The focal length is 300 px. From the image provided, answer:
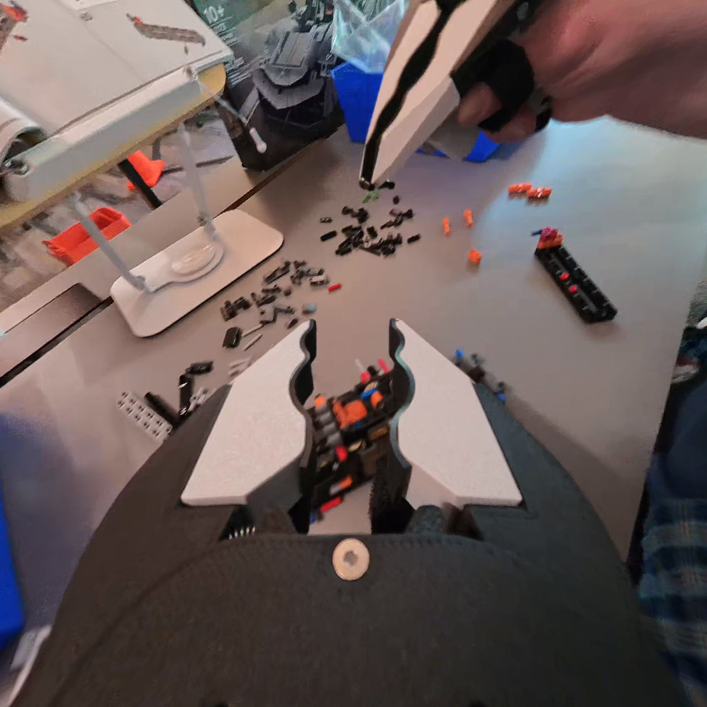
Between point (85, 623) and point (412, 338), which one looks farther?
point (412, 338)

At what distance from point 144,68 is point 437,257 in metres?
0.35

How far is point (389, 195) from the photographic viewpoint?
433 millimetres

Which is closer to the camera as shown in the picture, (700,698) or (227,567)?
(227,567)

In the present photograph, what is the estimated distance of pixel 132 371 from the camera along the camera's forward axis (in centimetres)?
33.3

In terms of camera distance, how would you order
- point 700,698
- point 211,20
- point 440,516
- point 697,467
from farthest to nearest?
1. point 211,20
2. point 697,467
3. point 700,698
4. point 440,516

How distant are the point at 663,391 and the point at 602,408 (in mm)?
46

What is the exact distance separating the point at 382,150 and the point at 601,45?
130 millimetres

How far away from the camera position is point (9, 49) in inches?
9.45

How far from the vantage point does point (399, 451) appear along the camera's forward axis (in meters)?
0.07

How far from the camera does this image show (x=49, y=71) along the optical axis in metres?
0.25

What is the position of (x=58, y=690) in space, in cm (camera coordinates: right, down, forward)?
(-3.9, 4.5, 3.9)

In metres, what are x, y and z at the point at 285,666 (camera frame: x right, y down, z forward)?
(-0.009, 0.041, 0.039)

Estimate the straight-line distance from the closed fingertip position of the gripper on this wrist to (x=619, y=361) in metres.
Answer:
0.23

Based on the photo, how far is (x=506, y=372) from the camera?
25.0 cm

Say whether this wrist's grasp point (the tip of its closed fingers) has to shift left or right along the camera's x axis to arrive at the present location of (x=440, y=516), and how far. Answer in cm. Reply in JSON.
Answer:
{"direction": "right", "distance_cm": 1.7}

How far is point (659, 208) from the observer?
318mm

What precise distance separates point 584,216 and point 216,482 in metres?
0.43

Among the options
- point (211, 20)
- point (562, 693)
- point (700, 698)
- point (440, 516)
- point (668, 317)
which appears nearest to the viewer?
point (562, 693)

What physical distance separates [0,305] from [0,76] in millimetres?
2758

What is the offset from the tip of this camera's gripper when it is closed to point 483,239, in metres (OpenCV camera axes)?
(0.151, -0.117, 0.193)

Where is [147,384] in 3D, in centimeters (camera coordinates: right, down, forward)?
(-22.1, 3.3, 31.8)

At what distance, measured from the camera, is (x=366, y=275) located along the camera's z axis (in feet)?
1.14

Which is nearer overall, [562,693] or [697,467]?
[562,693]

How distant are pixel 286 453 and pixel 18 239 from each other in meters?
3.95

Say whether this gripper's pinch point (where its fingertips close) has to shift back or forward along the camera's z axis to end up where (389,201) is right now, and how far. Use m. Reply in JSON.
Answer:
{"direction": "forward", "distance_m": 0.274}

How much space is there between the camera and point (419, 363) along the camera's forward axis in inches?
4.04
